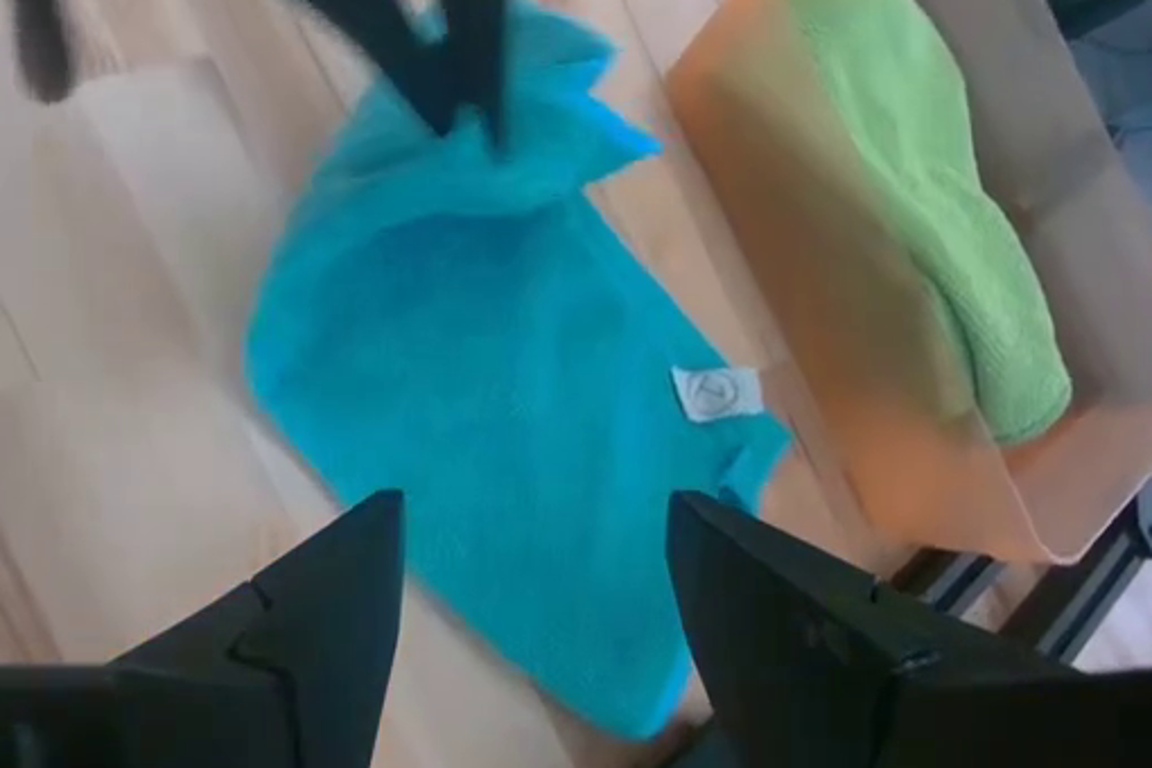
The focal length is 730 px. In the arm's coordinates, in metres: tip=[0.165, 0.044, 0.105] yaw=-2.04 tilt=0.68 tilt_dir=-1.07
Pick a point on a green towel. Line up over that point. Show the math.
Green towel: at (888, 73)
Going straight down, the gripper lands at: (338, 519)
Offset right in the image ≈ 0.220 m
Offset up in the image ≈ 0.188 m
Image right, in the arm's axes = (cos(yaw), sin(yaw)) = (cos(-2.04), sin(-2.04)) = (-0.452, -0.892)
Image up, in the arm's axes = (-sin(yaw), cos(yaw)) = (0.892, -0.452)
Move = offset right * image right + offset up * image up = 0.220 * (-0.452, -0.892) + 0.188 * (0.892, -0.452) = (0.068, -0.281) m
New position = tip + move = (0.165, 0.044) + (0.068, -0.281) = (0.233, -0.237) m
Distance to move = sqrt(0.068^2 + (-0.281)^2) = 0.289 m
Lined up already (within 0.02 m)? 0.289 >= 0.02, so no
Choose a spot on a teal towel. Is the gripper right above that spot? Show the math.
Teal towel: at (473, 339)
Going straight down, the gripper lands at: (338, 519)
Offset right in the image ≈ 0.044 m
Offset up in the image ≈ 0.061 m
Image right, in the arm's axes = (cos(yaw), sin(yaw)) = (cos(-2.04), sin(-2.04)) = (-0.452, -0.892)
Image up, in the arm's axes = (-sin(yaw), cos(yaw)) = (0.892, -0.452)
Move = offset right * image right + offset up * image up = 0.044 * (-0.452, -0.892) + 0.061 * (0.892, -0.452) = (0.035, -0.067) m
New position = tip + move = (0.165, 0.044) + (0.035, -0.067) = (0.200, -0.023) m
Distance to move = sqrt(0.035^2 + (-0.067)^2) = 0.076 m
Lined up (within 0.02 m)? 0.076 >= 0.02, so no
